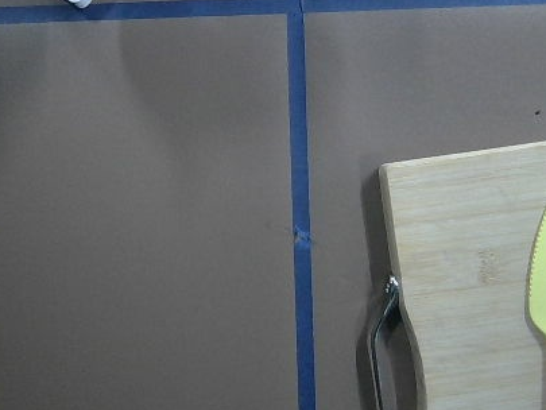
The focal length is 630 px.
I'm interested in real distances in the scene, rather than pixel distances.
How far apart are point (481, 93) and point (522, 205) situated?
6.7 cm

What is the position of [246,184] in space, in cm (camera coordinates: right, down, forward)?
(-1.6, -1.2, 36.0)

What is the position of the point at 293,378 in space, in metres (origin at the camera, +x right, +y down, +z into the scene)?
(0.011, 0.099, 0.366)

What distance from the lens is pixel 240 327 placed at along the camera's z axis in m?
0.364

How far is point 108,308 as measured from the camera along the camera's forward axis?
1.181 ft

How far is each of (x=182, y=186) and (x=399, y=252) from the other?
0.418 feet

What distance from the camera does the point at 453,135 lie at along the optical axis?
0.363 metres

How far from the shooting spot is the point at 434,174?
353 mm

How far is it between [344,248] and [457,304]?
0.224ft

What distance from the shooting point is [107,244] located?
358 millimetres

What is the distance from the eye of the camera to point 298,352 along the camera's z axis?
0.366 meters

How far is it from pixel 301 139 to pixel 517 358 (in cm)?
17.0

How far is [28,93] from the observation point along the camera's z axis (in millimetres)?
352

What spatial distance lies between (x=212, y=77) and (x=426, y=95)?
0.405 feet

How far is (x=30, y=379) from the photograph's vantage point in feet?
1.181

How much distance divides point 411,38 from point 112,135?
0.181 meters

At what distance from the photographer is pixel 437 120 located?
362 mm

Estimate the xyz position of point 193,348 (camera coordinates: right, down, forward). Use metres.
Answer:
(-0.046, 0.082, 0.363)
